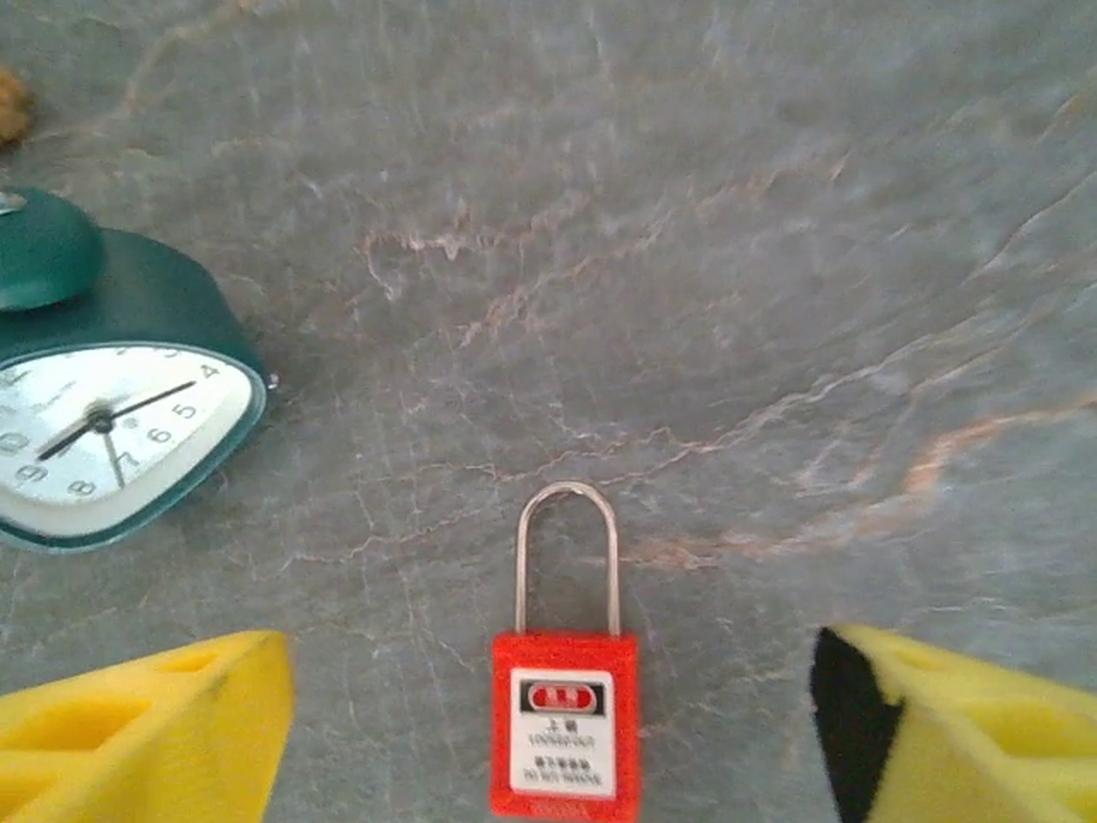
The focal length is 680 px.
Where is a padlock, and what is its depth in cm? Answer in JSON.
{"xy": [566, 736], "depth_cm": 17.4}
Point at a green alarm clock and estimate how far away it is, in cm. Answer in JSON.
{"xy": [134, 381], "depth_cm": 18.9}
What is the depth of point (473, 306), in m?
0.23
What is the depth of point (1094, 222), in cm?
19.3
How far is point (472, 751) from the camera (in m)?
0.20
